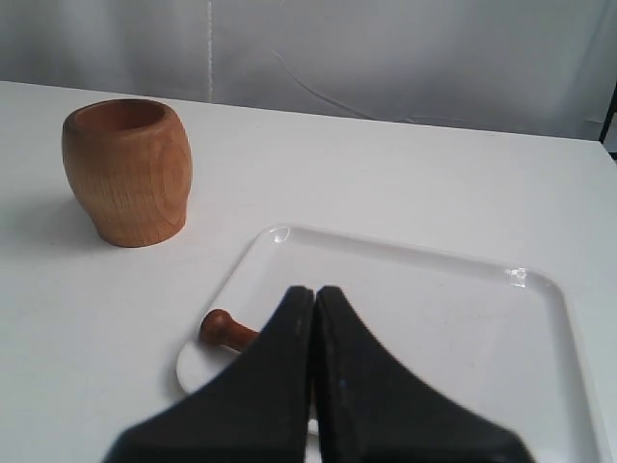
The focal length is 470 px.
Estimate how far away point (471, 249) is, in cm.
45.5
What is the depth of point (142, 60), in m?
0.828
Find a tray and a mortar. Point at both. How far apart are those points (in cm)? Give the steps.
Tray: pixel (415, 290), depth ≈ 39.9 cm
Mortar: pixel (128, 171), depth ≈ 38.8 cm
Offset in the image plane ≈ 25.5 cm
Depth offset = 39.9 − 38.8 = 1.1 cm
Straight-line distance = √(offset in the image plane² + depth offset²) = √(25.5² + 1.1²) = 25.5 cm
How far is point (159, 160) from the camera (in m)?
0.400
